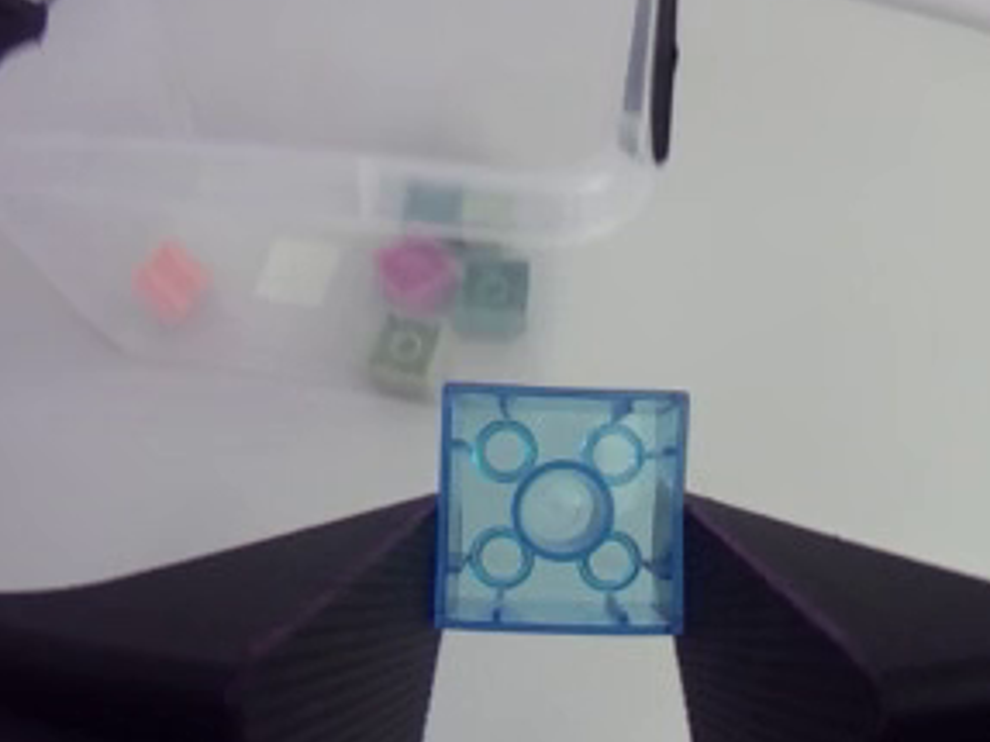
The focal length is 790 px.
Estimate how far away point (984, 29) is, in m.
0.581
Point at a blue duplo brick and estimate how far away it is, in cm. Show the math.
Location: (563, 515)
Edges: (557, 634), (565, 389)
Span in the image = √((565 − 557)² + (634 − 389)²) = 245 px
Physical span ≈ 3.1 cm
Distance = focal length × physical span / span in the image = 790 × 3.1 / 245 = 10.0 cm
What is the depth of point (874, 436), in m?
0.354
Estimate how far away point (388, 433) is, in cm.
34.8
